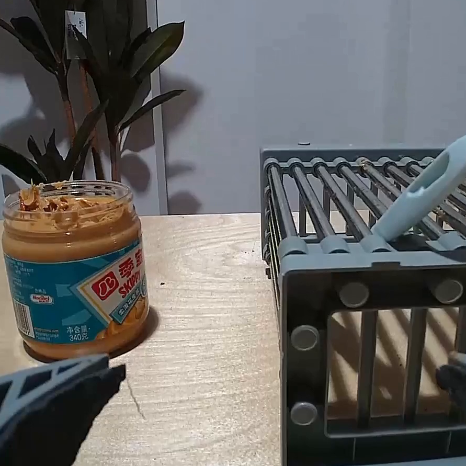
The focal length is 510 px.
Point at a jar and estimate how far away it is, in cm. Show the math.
Location: (71, 235)
Edge pixels: (8, 275), (142, 262)
Size in pixels = sqrt((142 - 8)^2 + (275 - 262)^2) = 135 px
Actual size: about 7.0 cm
Depth = focal length * actual size / size in pixels = 510 * 7.0 / 135 = 26.4 cm
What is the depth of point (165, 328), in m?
0.308
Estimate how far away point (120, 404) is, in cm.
23.8
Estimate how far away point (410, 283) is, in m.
0.176
